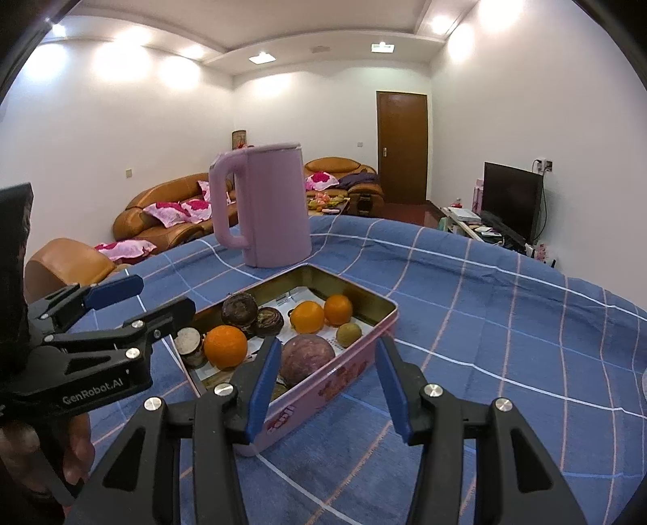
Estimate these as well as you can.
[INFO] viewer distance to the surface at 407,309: 31.1 cm
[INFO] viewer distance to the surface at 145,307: 32.2 cm
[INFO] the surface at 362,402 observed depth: 19.7 cm
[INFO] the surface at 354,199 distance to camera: 315.1 cm
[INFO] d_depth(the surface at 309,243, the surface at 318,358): 28.1 cm
